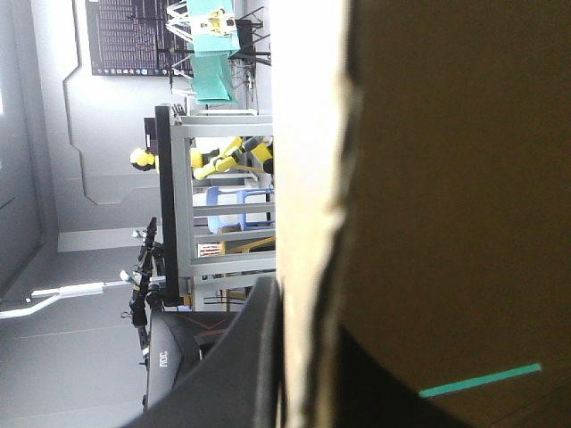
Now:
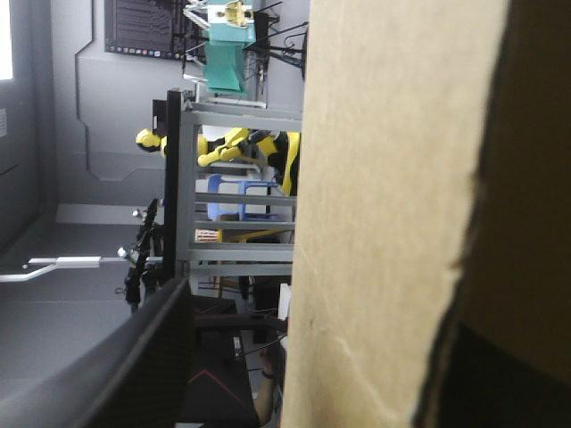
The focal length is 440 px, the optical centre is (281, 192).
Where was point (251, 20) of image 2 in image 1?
[234, 27]
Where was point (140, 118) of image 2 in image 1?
[133, 137]
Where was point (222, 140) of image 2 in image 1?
[217, 151]
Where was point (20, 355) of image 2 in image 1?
[33, 388]
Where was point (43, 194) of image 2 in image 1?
[43, 224]
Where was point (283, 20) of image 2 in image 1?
[266, 25]
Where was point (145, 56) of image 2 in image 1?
[133, 75]
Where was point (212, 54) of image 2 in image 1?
[199, 66]
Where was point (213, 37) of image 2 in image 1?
[198, 49]
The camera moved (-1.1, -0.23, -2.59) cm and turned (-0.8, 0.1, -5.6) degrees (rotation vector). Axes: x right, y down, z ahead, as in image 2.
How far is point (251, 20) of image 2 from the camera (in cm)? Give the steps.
In image 1: (234, 27)
Lens distortion: small
Corrected for the turn = (234, 27) rotated by (0.8, -0.1, 5.6) degrees = (250, 16)
Disparity in y = 16 - 20 = -4 px, too small to triangulate
Estimated depth ≈ 307.0 cm
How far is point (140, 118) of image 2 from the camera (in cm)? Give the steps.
In image 1: (133, 137)
Lens distortion: small
Corrected for the turn = (133, 137) rotated by (0.8, -0.1, 5.6) degrees = (138, 116)
Disparity in x = 138 - 140 = -2 px, too small to triangulate
Estimated depth ≈ 447.1 cm
